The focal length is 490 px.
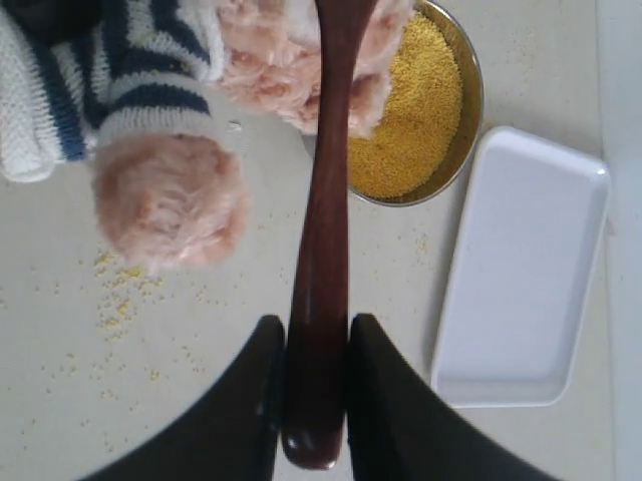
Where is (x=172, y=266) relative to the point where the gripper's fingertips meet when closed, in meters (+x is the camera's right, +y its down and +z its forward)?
(-0.044, -0.018, 0.030)

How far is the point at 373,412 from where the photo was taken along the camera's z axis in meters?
0.08

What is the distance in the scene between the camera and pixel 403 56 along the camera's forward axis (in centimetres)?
34.7

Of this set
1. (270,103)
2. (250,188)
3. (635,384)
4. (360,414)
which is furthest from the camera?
(635,384)

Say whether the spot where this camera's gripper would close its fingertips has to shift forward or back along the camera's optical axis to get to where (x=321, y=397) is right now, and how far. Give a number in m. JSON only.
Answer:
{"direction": "back", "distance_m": 0.018}

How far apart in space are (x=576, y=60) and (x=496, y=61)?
0.11 meters

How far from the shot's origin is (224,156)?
156mm

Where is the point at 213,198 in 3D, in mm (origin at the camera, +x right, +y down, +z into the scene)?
(-31, -6, 145)

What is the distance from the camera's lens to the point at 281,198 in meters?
0.37

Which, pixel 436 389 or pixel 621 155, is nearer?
pixel 436 389

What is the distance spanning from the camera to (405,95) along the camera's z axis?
0.36m

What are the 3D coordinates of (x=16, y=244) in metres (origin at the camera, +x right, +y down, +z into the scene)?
(-0.177, 0.014, 0.292)

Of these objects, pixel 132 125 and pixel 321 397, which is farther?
pixel 132 125

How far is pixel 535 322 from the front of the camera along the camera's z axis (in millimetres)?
511

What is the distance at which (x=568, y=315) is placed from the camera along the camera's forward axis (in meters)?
0.53

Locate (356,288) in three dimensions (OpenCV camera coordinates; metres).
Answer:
(0.031, 0.056, 0.406)

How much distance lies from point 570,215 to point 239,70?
0.44 m

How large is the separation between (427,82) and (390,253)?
142mm

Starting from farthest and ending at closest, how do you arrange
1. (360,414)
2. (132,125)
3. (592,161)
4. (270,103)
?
(592,161), (270,103), (132,125), (360,414)

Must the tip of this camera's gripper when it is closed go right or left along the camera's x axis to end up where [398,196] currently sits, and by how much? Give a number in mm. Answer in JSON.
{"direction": "right", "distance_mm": 58}

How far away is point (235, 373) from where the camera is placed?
88 millimetres

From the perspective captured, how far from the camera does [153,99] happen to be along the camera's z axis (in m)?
0.17

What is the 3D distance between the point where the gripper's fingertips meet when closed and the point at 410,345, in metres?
0.34

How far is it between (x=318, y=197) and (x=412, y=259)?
1.092 feet

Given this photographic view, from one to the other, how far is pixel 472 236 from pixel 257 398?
407mm

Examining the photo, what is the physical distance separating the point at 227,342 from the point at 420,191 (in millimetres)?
177

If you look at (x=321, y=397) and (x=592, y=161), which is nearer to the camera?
(x=321, y=397)
